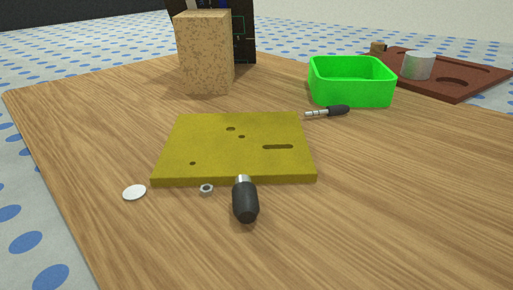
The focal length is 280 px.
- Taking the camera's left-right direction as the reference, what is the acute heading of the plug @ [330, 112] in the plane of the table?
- ~15 deg
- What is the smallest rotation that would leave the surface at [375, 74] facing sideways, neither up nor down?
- ~0 deg
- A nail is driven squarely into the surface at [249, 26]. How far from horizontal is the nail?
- ~33 deg
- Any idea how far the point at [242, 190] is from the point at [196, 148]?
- ~8.5 cm
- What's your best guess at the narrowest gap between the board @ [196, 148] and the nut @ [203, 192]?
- ~0.3 cm
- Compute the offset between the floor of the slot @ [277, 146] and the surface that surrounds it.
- ~0.4 cm
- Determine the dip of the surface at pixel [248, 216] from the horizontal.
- ~90 deg
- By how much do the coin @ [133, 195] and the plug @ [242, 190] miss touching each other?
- ~7.1 cm
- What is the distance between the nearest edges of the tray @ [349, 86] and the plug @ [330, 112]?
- ~1.5 cm
